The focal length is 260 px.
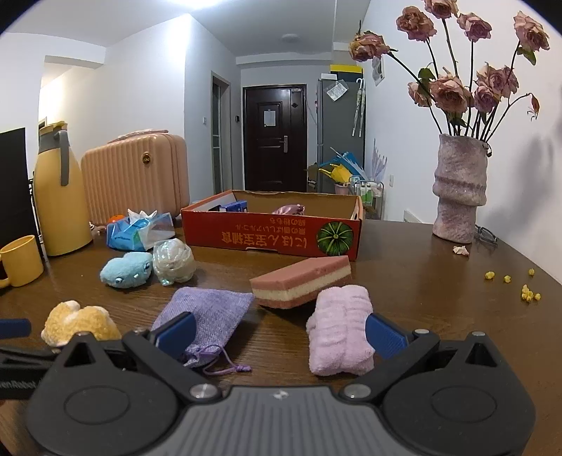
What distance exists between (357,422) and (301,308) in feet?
0.85

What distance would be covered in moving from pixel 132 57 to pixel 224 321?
3613 mm

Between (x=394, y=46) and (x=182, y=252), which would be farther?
(x=394, y=46)

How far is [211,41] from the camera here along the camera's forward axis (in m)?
2.66

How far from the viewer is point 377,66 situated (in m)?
1.71

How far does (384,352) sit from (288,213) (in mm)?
407

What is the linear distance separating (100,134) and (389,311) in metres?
3.75

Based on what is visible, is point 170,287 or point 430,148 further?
point 430,148

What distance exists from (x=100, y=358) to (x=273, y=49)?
4.81 m

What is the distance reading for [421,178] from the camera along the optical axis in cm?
119.9

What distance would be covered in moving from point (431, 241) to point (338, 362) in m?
0.43

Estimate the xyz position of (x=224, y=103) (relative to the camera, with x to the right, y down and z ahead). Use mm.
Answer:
(-912, -2405, 3639)

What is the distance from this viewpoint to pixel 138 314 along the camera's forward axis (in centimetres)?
28.3

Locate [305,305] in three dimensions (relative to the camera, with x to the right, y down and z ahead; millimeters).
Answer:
(28, 62, 306)

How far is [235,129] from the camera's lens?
163.63 inches

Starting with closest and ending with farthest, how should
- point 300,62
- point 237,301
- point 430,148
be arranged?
point 237,301, point 430,148, point 300,62

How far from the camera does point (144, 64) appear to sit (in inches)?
85.59

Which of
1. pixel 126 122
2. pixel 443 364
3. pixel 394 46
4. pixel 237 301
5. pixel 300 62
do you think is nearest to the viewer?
pixel 443 364

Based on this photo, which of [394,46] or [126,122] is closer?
[394,46]

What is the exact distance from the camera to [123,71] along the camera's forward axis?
2212mm

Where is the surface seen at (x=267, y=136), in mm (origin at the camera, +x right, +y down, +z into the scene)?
(-264, -2154, 4491)

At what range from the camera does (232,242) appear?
18.20 inches

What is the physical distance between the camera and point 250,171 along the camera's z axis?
4.79 metres
